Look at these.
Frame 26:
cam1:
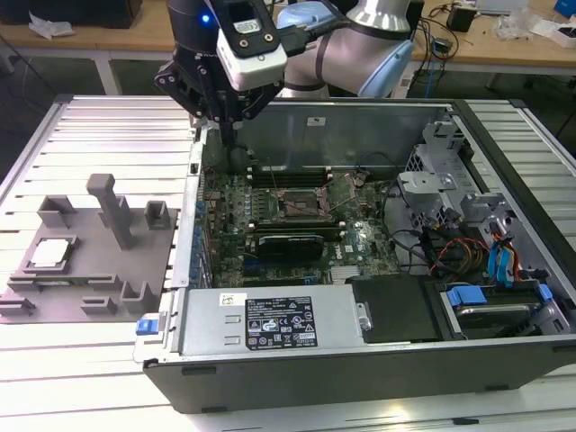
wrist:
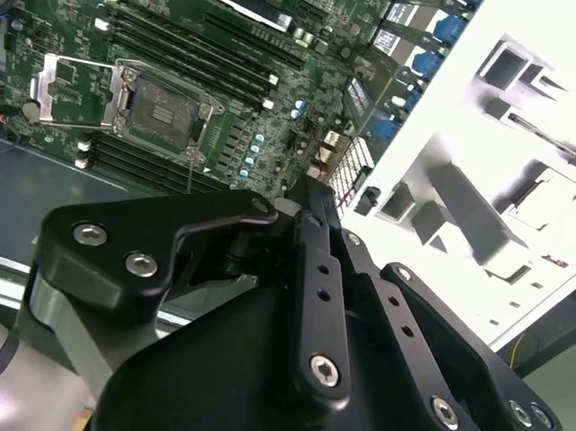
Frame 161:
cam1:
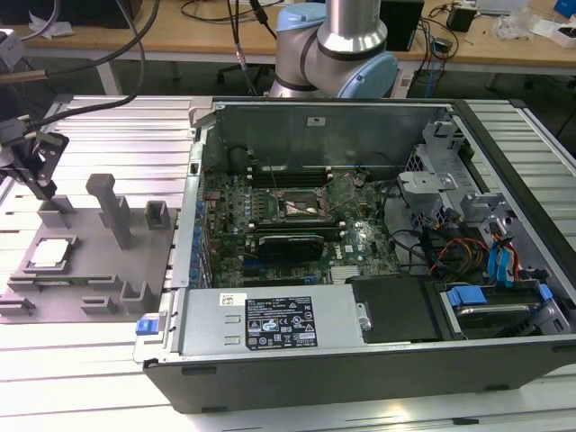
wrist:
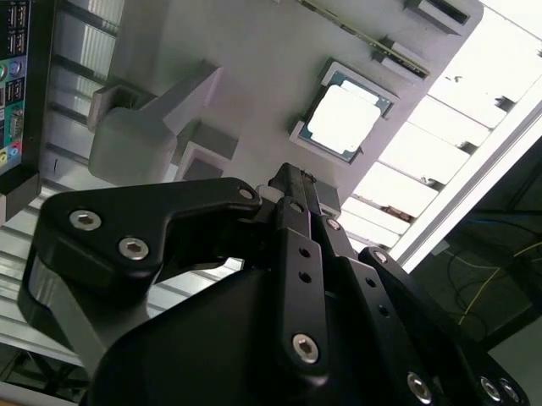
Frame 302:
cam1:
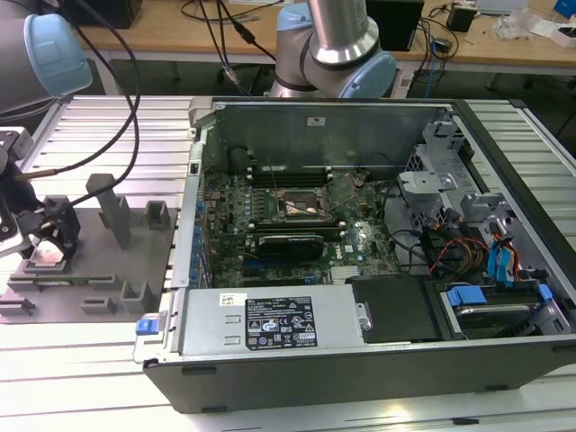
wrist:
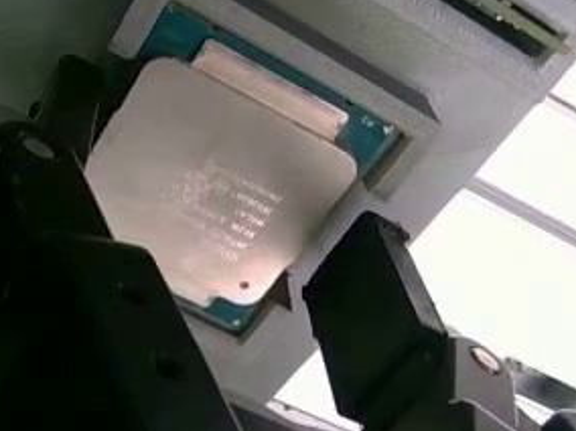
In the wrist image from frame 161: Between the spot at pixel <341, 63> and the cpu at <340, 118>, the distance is 39 mm.
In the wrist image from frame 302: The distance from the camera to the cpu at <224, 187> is 144 mm.
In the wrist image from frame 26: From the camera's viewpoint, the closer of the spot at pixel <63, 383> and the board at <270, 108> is the board at <270, 108>.
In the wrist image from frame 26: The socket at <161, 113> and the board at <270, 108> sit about 107 mm from each other.
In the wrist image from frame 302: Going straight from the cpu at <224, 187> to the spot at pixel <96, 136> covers 24 mm.
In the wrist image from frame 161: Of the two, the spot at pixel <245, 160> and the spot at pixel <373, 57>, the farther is the spot at pixel <245, 160>.
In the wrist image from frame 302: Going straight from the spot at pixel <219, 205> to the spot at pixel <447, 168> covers 46 mm.
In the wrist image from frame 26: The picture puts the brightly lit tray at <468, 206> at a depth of 314 mm.
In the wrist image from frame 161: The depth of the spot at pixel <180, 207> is 91 mm.
